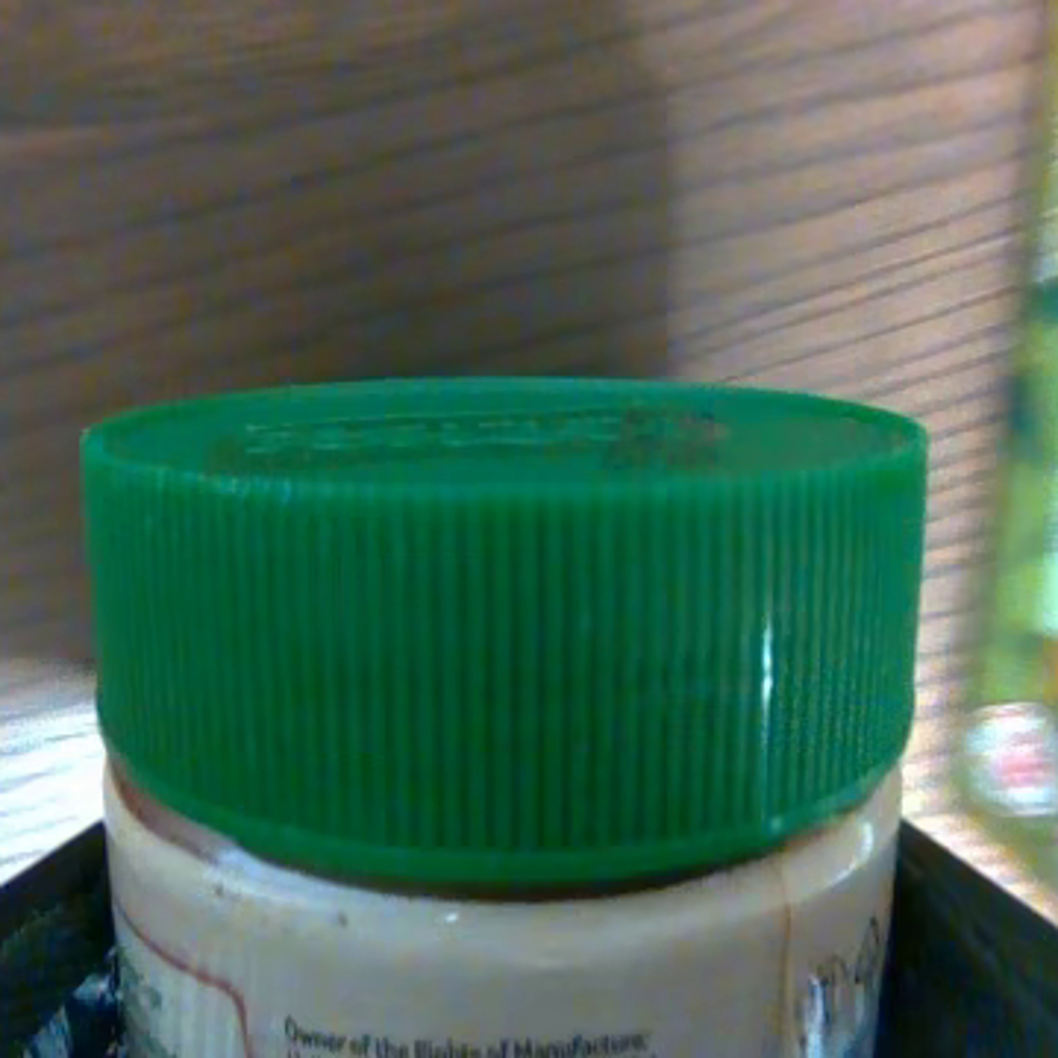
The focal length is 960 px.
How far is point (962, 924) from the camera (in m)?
0.067
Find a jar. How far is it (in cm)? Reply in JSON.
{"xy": [509, 606], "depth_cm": 5.6}
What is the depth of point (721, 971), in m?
0.063
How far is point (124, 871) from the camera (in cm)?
7.0
